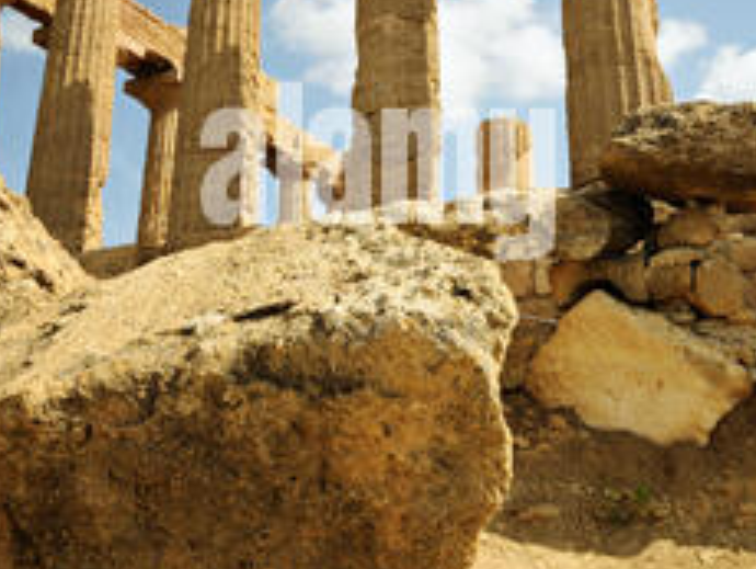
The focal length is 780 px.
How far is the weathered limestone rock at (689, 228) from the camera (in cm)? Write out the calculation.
Edge pixels: (656, 231), (721, 229)
Actual size ≈ 38.4 cm
Apparent size = √((721 − 656)² + (231 − 229)²) = 65 px
Distance = focal length × actual size / apparent size = 780 × 38.4 / 65 = 460.8 cm
